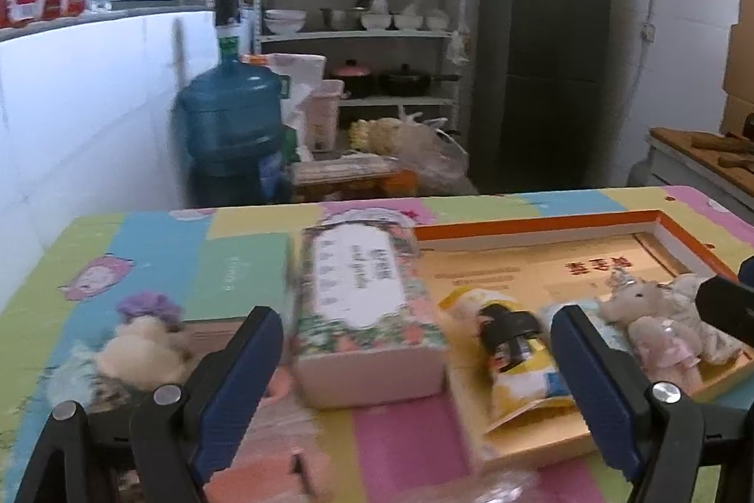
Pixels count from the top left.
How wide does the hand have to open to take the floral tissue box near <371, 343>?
roughly 3 in

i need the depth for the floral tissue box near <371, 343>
roughly 8 in

